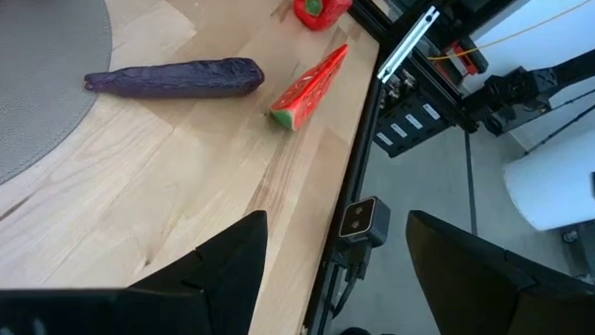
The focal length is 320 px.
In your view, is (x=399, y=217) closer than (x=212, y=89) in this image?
No

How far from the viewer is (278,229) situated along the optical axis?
315mm

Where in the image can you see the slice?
(310, 86)

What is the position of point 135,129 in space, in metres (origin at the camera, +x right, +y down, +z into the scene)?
(-0.135, -0.032, 0.268)

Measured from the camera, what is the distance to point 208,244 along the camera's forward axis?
79 millimetres

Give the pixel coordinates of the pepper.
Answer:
(321,8)

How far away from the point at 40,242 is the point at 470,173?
3.331m

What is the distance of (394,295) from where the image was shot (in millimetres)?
1562

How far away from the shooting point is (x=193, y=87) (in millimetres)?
297

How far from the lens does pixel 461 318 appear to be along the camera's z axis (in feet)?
0.237

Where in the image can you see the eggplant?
(175,78)

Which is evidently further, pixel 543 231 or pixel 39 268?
pixel 543 231

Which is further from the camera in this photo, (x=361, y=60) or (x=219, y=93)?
(x=361, y=60)

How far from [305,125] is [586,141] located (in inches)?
152.38

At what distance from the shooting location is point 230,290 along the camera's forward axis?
7.1 centimetres

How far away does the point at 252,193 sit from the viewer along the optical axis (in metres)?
0.314

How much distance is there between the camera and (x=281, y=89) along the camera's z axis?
40.8 centimetres

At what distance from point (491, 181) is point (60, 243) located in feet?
12.271

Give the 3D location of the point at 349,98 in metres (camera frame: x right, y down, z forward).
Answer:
(0.081, -0.107, 0.496)

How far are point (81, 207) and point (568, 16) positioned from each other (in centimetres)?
367.1
